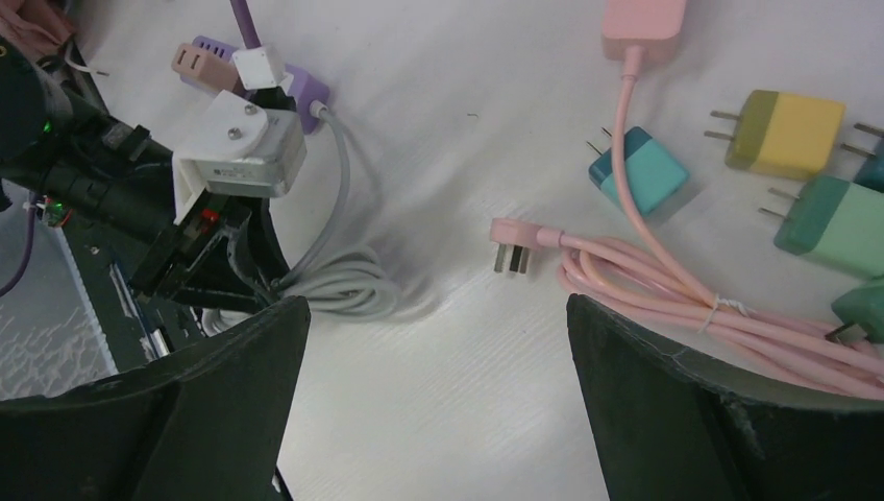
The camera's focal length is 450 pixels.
[request] The yellow plug at (x=787, y=129) moves left: farther from gripper?
[reply] No.
[request] Is the robot's gripper left of the teal plug at (x=830, y=232) in this frame?
[reply] Yes.
[request] Going by the picture alone, is the yellow plug at (x=787, y=129) up or down from the teal plug at (x=830, y=232)? One word.
[reply] Up.
